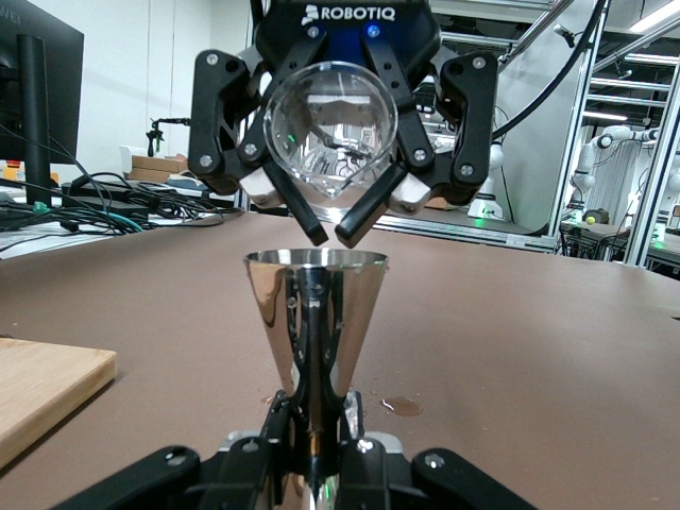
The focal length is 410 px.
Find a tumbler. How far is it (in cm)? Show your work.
Pixel: (332, 133)
Endpoints: (288, 77), (379, 176)
Span in pixels = sqrt((379 - 288)**2 + (176 - 77)**2) = 134 px
Real span ~ 5.9 cm
Depth = focal length * real span / span in pixels = 410 * 5.9 / 134 = 18.1 cm
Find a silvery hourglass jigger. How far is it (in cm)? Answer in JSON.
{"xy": [316, 308], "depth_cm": 11.1}
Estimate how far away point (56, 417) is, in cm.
22.2
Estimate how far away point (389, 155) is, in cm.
19.2
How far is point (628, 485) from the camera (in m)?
0.24
